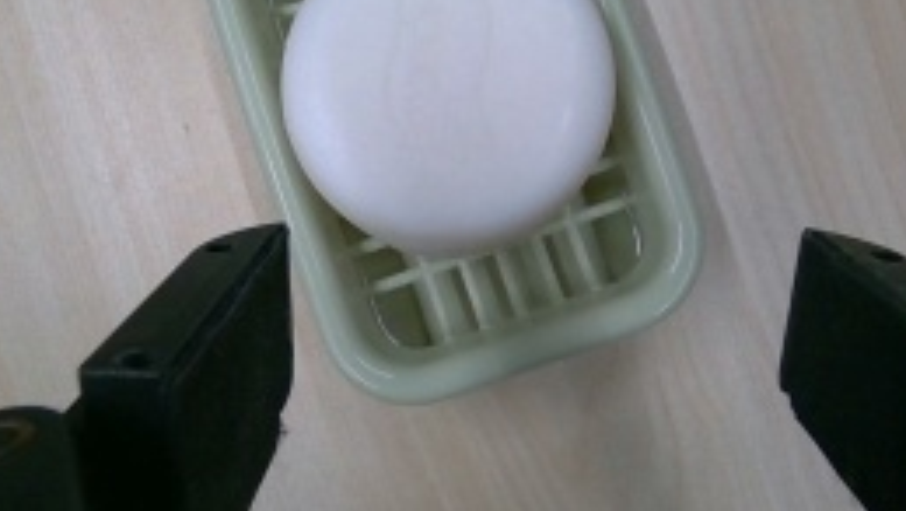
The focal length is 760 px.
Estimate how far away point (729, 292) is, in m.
0.19
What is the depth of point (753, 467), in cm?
19.3
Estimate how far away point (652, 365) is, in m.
0.19
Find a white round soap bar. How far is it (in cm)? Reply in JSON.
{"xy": [446, 82], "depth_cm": 14.1}
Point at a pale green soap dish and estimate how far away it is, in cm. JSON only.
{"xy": [435, 327], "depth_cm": 17.5}
